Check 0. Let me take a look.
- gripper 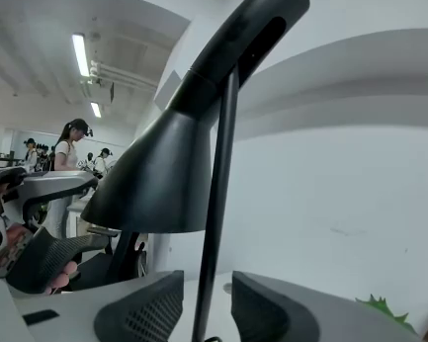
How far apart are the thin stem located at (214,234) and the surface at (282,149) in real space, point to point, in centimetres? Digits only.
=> 48.8
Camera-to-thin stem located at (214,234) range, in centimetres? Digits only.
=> 9.2
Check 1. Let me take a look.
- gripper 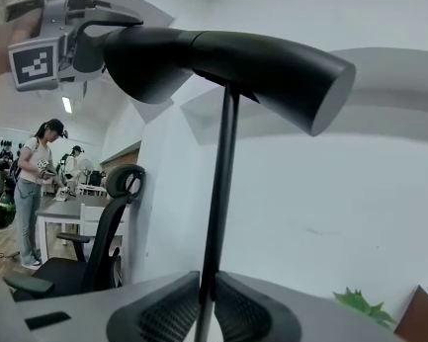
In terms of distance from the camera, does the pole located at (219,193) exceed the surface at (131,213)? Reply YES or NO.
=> NO
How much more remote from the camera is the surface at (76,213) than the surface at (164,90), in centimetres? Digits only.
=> 65.7
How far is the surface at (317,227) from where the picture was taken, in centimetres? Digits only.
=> 34.6
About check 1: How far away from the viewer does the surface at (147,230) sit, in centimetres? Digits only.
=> 59.1
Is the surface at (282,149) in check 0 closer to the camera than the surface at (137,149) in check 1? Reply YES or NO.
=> YES
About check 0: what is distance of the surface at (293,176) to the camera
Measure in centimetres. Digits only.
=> 44.5
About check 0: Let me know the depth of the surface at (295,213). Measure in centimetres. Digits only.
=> 40.9
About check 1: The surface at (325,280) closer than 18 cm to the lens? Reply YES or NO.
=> NO
